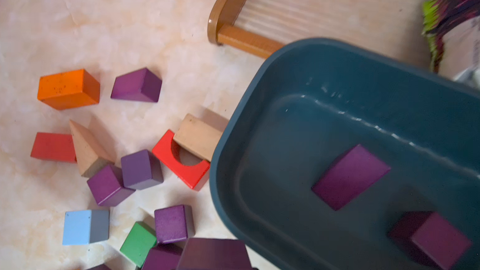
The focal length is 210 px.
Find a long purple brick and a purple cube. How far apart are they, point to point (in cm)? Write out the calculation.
Long purple brick: pixel (434, 244), depth ≈ 15.7 cm
Purple cube: pixel (357, 169), depth ≈ 17.4 cm
Difference across the image ≈ 6.9 cm
Depth difference = 17.4 − 15.7 = 1.7 cm
Distance = √(difference across the image² + depth difference²) = √(6.9² + 1.7²) = 7.1 cm
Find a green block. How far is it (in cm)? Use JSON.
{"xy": [140, 241], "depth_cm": 20.6}
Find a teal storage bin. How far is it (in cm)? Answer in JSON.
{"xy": [330, 96], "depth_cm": 20.9}
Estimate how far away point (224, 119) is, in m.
0.236
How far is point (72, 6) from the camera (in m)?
0.307
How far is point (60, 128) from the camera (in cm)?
26.5
